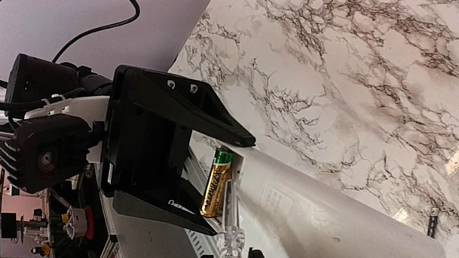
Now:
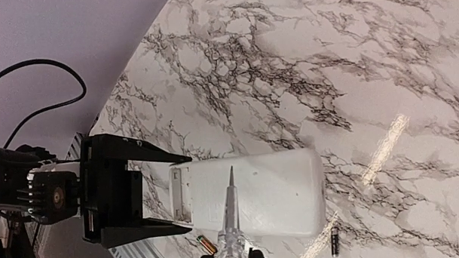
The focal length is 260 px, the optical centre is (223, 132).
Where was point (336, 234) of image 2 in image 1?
[436, 215]
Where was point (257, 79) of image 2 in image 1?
[357, 13]
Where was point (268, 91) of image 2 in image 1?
[370, 27]
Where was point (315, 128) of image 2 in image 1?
[425, 75]
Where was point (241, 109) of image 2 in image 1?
[337, 46]
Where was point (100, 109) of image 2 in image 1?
[179, 49]
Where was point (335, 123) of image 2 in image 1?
[450, 72]
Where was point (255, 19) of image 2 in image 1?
out of view
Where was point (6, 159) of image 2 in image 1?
[37, 69]
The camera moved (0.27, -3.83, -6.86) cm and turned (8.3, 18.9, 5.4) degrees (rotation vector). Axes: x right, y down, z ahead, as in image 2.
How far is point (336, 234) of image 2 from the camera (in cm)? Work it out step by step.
Same point in image 1: (436, 215)
Lens distortion: too large to triangulate
Depth by eye ≈ 32.3 cm
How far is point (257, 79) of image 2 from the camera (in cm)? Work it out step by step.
Same point in image 1: (357, 13)
Lens distortion: too large to triangulate
Depth by eye ≈ 44.0 cm
